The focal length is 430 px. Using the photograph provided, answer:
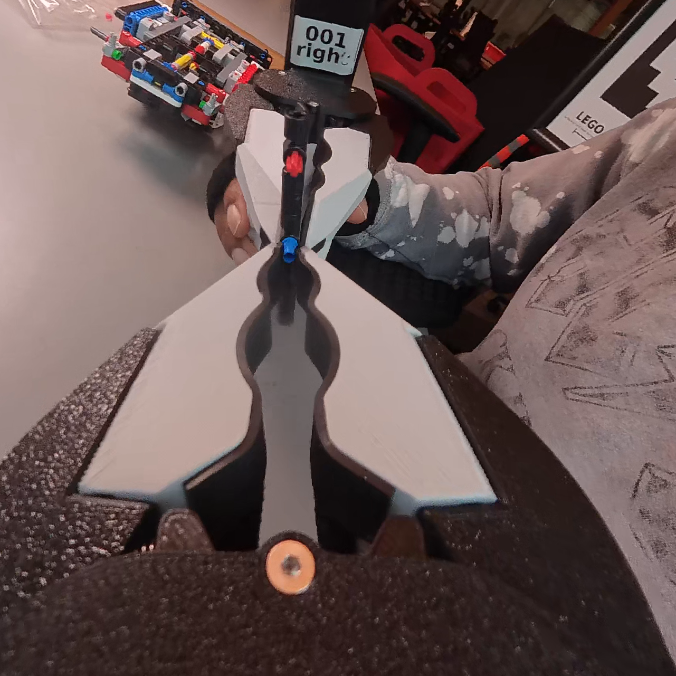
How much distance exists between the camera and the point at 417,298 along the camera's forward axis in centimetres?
39.7

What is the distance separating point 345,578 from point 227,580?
1.4 centimetres

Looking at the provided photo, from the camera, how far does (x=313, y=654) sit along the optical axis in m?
0.05

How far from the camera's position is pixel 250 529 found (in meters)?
0.21

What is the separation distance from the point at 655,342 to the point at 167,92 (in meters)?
0.34

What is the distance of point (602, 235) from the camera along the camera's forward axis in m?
0.31

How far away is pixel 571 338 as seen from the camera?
0.28 metres

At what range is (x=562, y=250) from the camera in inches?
12.97

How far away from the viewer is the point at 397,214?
370 mm

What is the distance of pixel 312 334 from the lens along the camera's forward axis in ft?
0.35

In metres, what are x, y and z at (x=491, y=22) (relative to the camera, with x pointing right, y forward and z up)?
(1.410, 3.848, 2.963)

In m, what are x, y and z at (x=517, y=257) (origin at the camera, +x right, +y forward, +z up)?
(0.163, 0.408, 0.078)

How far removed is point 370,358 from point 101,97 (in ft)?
1.29

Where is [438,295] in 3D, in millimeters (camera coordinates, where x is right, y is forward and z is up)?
(94, 421, 44)

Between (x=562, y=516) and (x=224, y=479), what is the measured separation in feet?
0.17

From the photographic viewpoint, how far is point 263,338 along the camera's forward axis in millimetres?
105
